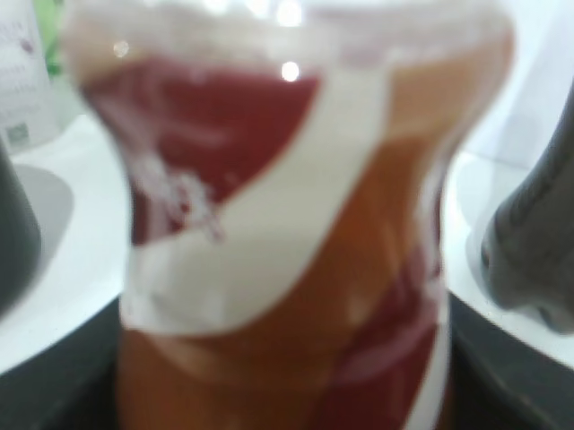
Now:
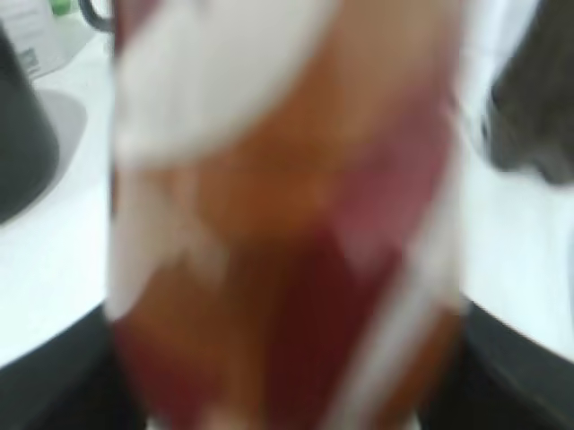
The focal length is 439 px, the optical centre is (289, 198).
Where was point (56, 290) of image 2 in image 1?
hidden
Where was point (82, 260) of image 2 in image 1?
hidden
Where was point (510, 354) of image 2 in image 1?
on the gripper
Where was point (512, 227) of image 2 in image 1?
hidden
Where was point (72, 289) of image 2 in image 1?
hidden
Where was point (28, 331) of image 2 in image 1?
out of view
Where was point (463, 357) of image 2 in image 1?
on the gripper
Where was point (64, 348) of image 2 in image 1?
on the gripper
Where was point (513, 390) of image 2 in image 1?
on the gripper
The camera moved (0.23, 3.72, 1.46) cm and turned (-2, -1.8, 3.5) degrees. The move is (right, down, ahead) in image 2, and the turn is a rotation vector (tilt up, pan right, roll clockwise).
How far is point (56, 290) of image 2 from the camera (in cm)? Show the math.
In image 1: hidden, so can't triangulate
Depth by eye ≈ 15.5 cm
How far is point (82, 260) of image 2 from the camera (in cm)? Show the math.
In image 1: hidden, so can't triangulate
Depth by eye ≈ 16.5 cm
